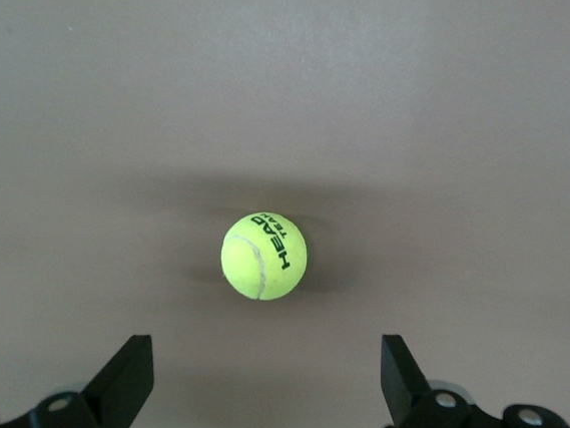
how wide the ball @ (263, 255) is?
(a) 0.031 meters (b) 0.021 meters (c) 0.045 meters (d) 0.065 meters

d

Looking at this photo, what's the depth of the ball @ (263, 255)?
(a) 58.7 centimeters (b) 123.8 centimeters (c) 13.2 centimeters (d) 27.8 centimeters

d

